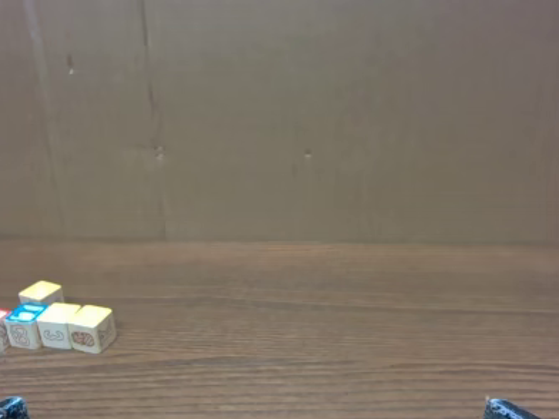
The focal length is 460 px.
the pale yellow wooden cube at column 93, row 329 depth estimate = 16.1 in
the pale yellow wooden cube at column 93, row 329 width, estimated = 1.5 in
